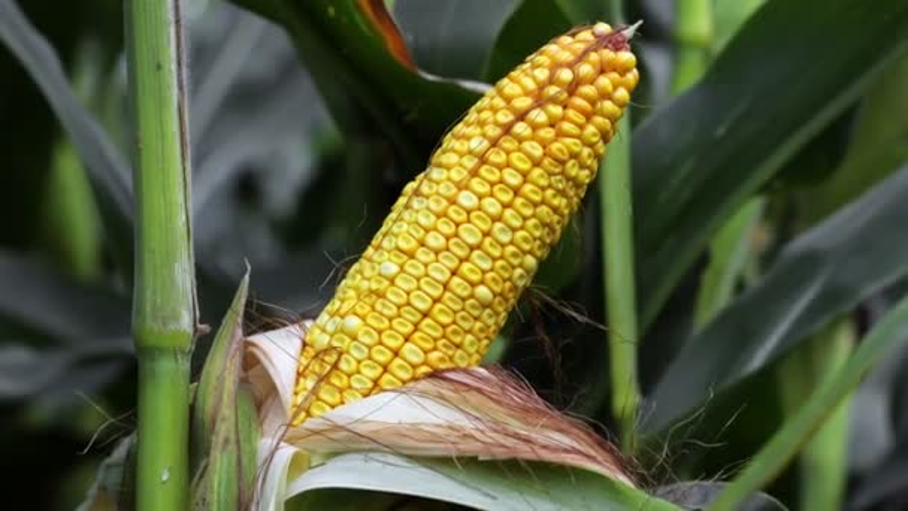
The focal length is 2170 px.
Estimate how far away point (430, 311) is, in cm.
75.4
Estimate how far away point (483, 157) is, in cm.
75.3
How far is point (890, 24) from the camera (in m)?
0.936
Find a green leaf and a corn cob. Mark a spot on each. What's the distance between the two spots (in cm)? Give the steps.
Green leaf: pixel (220, 368), depth ≈ 72.6 cm
Corn cob: pixel (472, 226), depth ≈ 75.3 cm
Gap across the image ≈ 9.7 cm
Depth gap = 75.3 - 72.6 = 2.7 cm
Total distance = √(gap across the image² + depth gap²) = √(9.7² + 2.7²) = 10.1 cm
